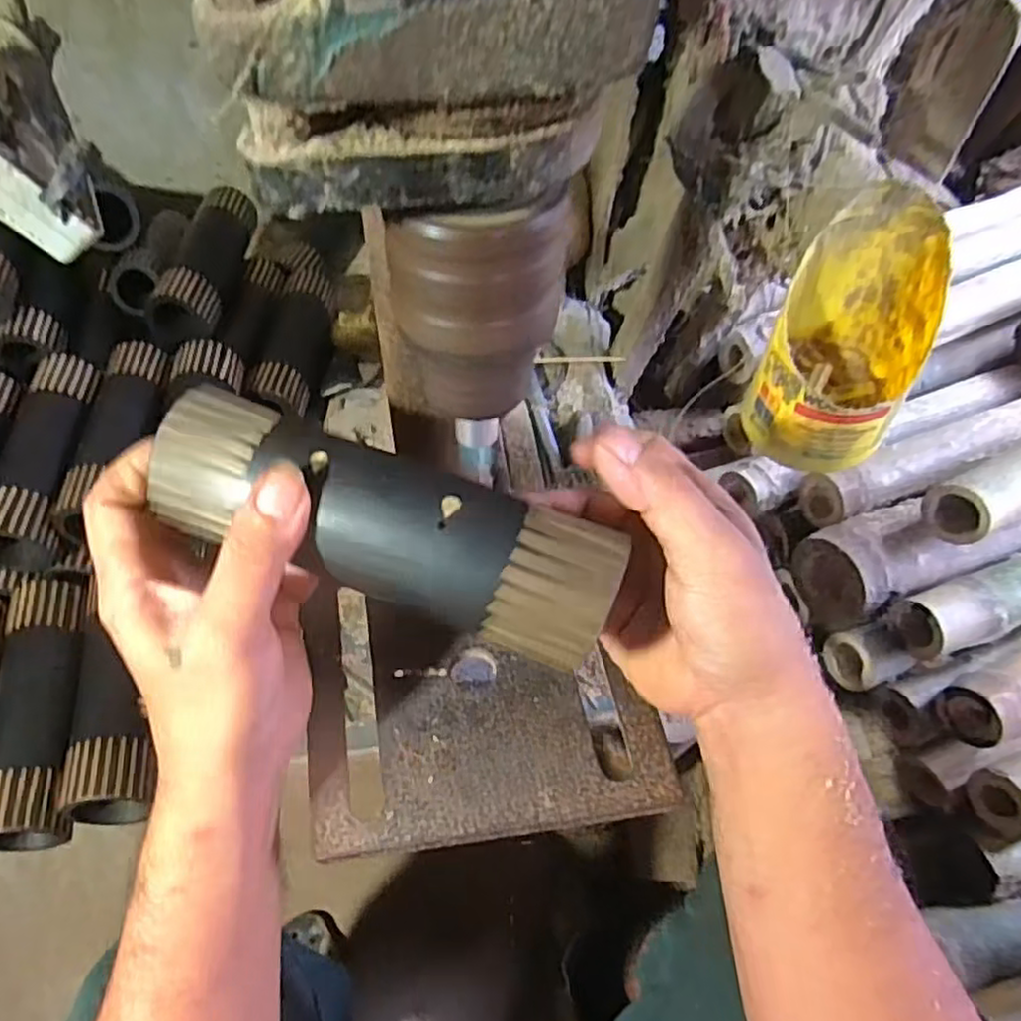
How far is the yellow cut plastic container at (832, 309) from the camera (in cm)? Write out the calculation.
Edge pixels: (916, 188), (797, 469)
True size ≈ 19.3 cm
Size in the image = √((916 - 797)² + (469 - 188)²) = 305 px
Focal length ≈ 680 px
Distance from the camera = focal length · true size / size in the image = 680 · 19.3 / 305 = 43.0 cm
